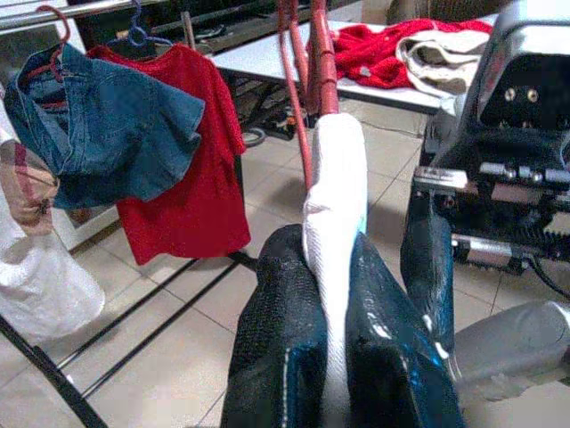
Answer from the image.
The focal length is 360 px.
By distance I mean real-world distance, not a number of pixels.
How distant is point 227,92 from point 415,31?

~46.8 cm

How distant is point 355,53 from point 173,107?

~42.1 cm

How distant is point 199,307 from point 52,93?

~73.2 cm

Estimate the camera's range to point 227,92.

~92.1 cm

Work out whether point 199,307 or point 173,107 is the more distant one.

Point 199,307

the depth at point 93,310?

~87.3 cm

From where this photo was taken, how far away is point 355,53?

~79.5 cm

What depth would a depth sensor at the camera report for point 415,31?

~81.7 cm

